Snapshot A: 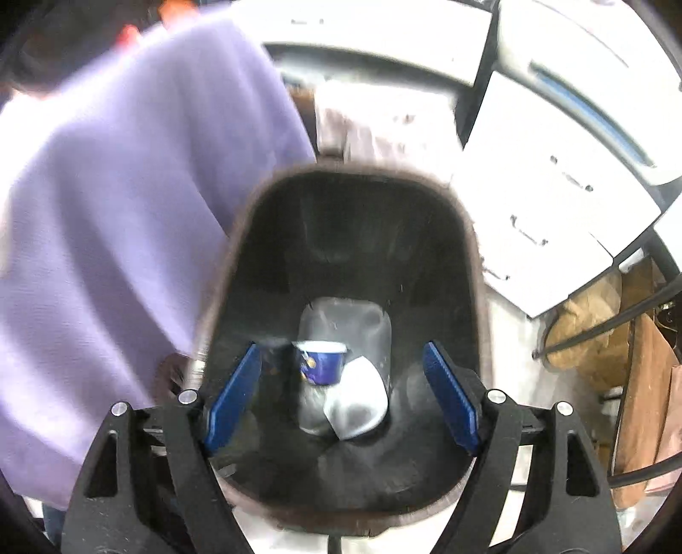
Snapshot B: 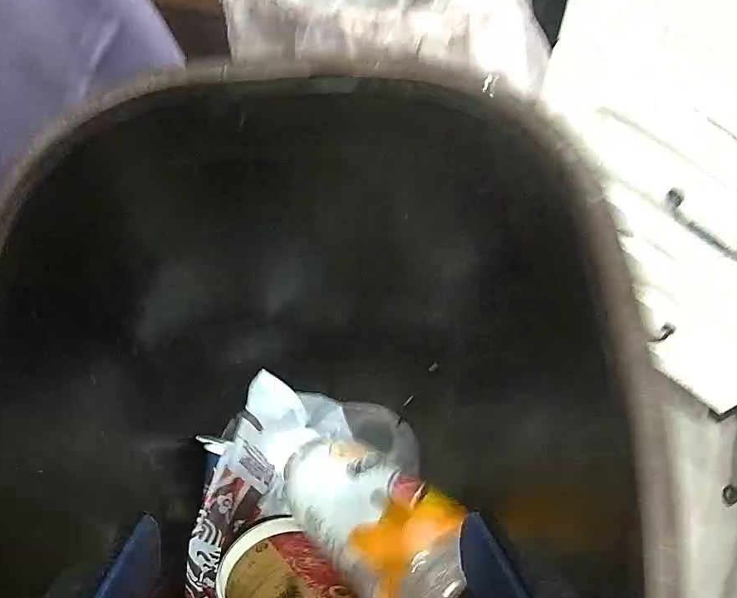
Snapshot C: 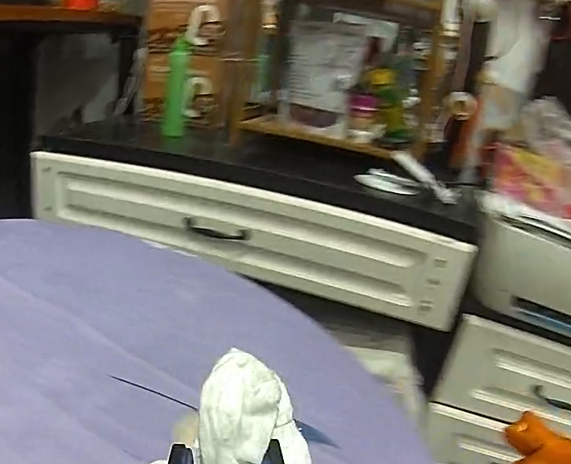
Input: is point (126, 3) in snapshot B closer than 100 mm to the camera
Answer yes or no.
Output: no
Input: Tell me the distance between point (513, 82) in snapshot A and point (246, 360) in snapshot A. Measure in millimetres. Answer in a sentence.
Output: Measured in 3D, the distance from point (513, 82) in snapshot A to point (246, 360) in snapshot A is 514 mm.
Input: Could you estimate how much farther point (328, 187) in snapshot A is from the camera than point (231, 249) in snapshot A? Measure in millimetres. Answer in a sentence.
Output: From the camera, point (328, 187) in snapshot A is more distant than point (231, 249) in snapshot A by 55 mm.
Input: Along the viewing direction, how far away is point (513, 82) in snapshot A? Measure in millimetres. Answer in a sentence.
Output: Point (513, 82) in snapshot A has a depth from the camera of 273 mm.
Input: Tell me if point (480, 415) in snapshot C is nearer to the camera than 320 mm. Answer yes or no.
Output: no
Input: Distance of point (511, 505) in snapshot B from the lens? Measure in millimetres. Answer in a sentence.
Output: The camera depth at point (511, 505) in snapshot B is 177 mm.
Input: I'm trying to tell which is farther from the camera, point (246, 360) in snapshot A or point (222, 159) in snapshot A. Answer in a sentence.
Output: Of point (246, 360) in snapshot A and point (222, 159) in snapshot A, the one farther from the camera is point (222, 159) in snapshot A.
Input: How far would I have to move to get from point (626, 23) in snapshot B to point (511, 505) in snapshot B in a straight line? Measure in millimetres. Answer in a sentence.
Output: Point (626, 23) in snapshot B and point (511, 505) in snapshot B sit about 412 mm from each other.
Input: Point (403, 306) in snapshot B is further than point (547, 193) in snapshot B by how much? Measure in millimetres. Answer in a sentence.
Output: Along the viewing axis, point (403, 306) in snapshot B lies beyond point (547, 193) in snapshot B by 108 mm.
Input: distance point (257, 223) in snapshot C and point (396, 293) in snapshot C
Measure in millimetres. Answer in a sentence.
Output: From point (257, 223) in snapshot C to point (396, 293) in snapshot C it is 240 mm.
